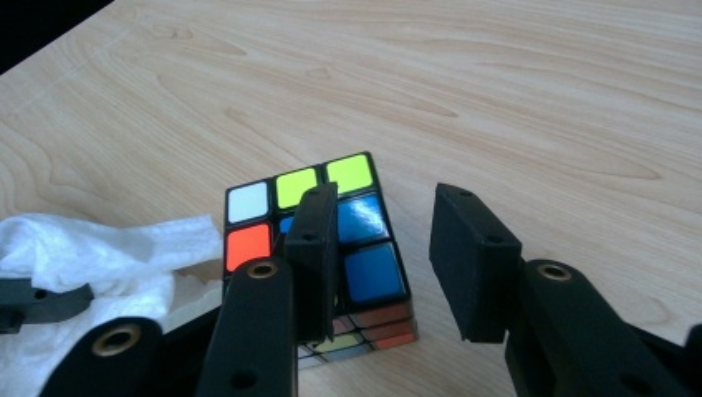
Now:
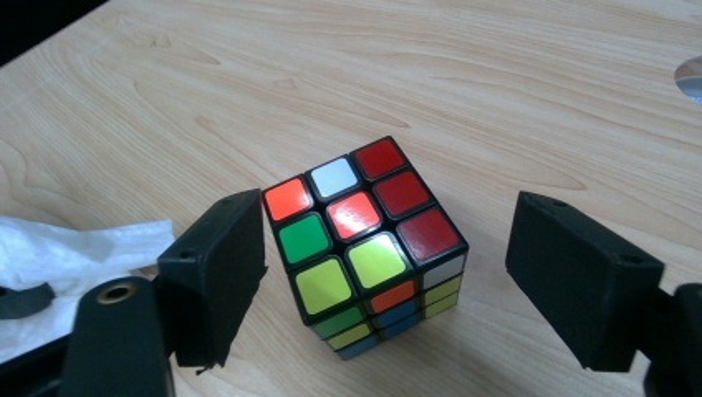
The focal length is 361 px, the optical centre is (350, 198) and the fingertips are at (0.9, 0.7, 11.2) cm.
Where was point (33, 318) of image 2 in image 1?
[70, 321]
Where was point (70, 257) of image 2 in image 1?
[113, 256]
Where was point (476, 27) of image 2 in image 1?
[517, 10]
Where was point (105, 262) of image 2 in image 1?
[149, 261]
